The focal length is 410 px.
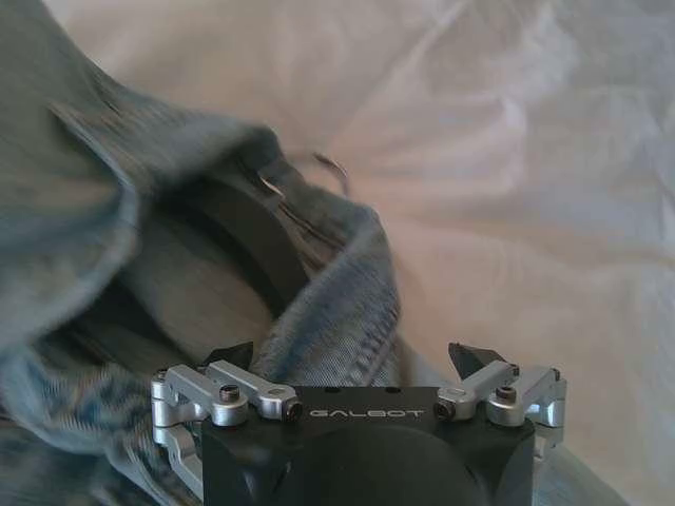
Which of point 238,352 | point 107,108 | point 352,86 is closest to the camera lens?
point 238,352

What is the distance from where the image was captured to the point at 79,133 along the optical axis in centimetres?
21.4

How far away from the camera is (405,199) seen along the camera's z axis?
0.336m

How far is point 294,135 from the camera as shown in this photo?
327mm

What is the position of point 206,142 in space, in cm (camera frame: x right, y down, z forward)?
(-8.0, -7.2, 26.0)

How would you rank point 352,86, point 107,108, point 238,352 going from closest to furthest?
point 238,352
point 107,108
point 352,86

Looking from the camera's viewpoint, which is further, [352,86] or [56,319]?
[352,86]

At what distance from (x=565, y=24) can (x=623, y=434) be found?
507mm

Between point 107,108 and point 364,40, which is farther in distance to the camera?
point 364,40

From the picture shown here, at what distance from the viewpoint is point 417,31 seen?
41.7 cm

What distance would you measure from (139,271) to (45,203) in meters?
0.056

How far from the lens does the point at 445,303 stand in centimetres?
30.8

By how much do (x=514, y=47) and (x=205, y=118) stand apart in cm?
37.5

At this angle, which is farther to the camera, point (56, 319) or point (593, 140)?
point (593, 140)

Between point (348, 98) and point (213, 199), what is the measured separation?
16.0 cm

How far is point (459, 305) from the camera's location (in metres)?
0.310

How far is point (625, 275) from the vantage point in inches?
14.53

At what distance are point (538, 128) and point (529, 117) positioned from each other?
1.4 cm

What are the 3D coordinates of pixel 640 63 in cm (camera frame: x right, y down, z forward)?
(42.8, -26.8, 56.8)

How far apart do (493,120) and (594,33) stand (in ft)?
1.045

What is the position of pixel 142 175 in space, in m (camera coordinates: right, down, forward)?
(-0.101, -0.043, 0.219)

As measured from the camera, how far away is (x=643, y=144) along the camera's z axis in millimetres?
456

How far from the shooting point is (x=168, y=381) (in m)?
0.148
